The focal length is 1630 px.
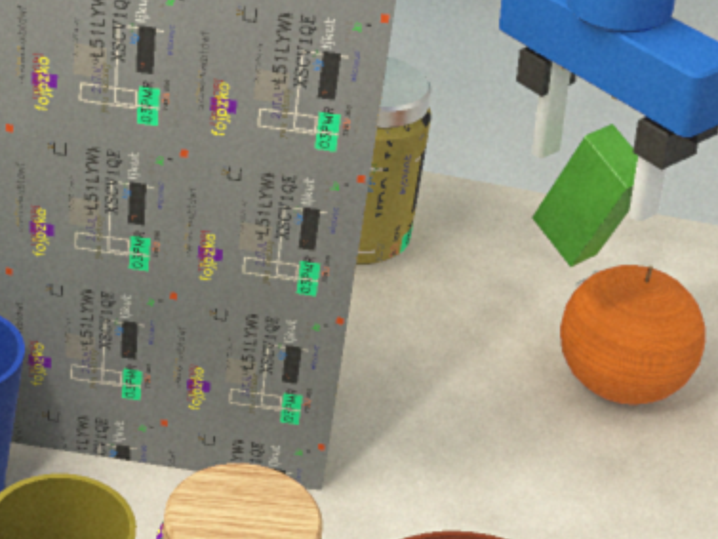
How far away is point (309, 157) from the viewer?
2.427 ft

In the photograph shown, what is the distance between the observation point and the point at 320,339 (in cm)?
79.9

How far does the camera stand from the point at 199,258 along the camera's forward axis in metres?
0.777

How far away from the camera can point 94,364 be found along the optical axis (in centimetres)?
81.9

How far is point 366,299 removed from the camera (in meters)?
0.998

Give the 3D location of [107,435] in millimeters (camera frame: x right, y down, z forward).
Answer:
(-131, 86, 846)

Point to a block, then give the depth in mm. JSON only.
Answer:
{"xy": [589, 195], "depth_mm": 812}

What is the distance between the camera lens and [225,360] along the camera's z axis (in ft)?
2.662

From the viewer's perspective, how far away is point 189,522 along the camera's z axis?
0.675 metres

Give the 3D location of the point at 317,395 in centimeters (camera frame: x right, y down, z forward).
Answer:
(-2.1, 6.3, 81.9)

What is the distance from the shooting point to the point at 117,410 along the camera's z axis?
83.6 centimetres
